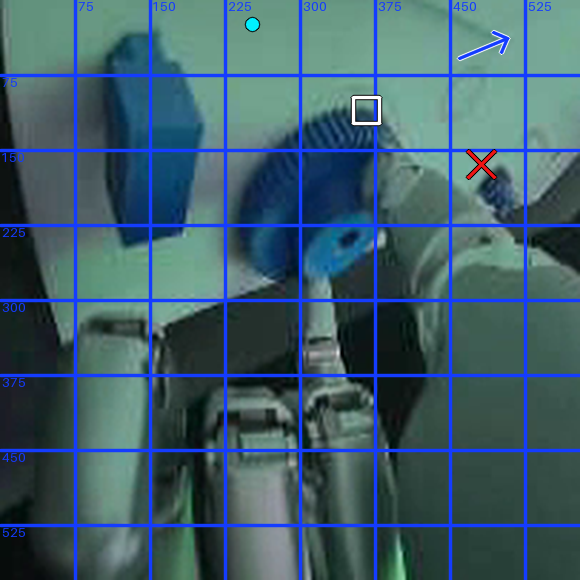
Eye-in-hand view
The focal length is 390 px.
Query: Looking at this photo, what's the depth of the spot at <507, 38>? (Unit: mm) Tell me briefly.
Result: About 118 mm from the camera.
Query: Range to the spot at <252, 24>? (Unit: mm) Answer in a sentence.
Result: I'd estimate 81 mm.
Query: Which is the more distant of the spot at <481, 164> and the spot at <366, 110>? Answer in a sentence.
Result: The spot at <481, 164>, it's more distant.
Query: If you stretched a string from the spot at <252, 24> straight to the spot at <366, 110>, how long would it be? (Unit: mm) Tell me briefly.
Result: approx 51 mm
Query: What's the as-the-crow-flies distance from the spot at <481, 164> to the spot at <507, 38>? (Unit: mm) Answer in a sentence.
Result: My estimate is 88 mm.
